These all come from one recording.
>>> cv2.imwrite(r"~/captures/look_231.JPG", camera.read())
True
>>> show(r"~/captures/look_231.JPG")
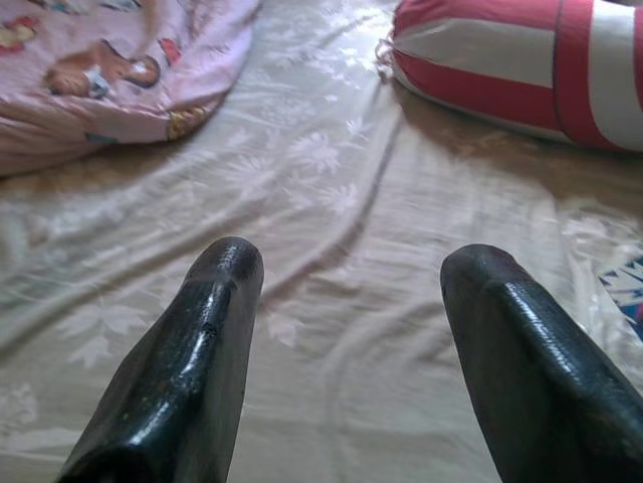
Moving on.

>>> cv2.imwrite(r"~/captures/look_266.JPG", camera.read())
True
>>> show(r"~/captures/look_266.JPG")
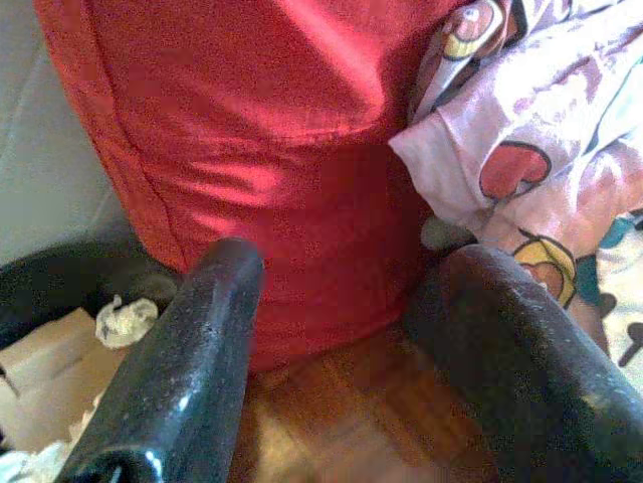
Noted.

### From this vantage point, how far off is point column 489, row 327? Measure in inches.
3.1 in

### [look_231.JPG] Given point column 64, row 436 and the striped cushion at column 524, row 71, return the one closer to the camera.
point column 64, row 436

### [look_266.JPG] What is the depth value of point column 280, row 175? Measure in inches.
13.9 in

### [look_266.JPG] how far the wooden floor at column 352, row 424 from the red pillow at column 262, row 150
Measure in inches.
18.9 in

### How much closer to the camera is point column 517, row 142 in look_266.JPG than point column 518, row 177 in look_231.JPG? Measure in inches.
11.4 in

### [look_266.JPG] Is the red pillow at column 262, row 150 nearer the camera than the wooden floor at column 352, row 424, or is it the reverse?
the red pillow

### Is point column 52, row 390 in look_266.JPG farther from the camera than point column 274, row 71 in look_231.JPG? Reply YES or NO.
NO

